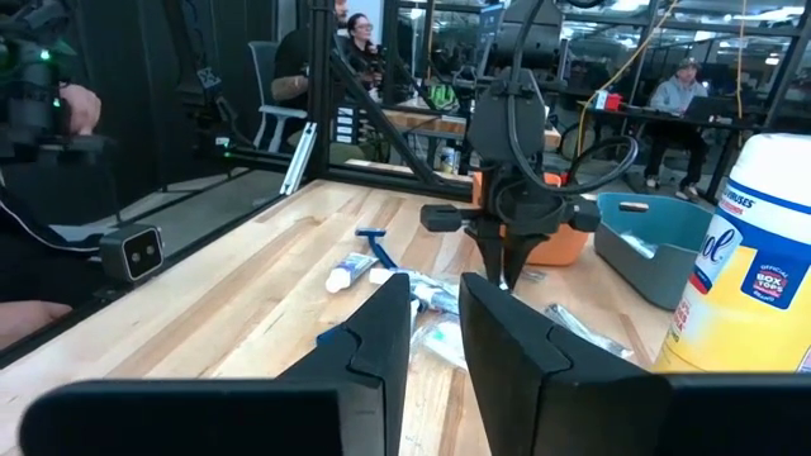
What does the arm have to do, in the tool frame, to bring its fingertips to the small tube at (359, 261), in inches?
2.4 to the left, then 5.7 down, then 13.0 forward
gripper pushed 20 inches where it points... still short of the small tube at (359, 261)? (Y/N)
N
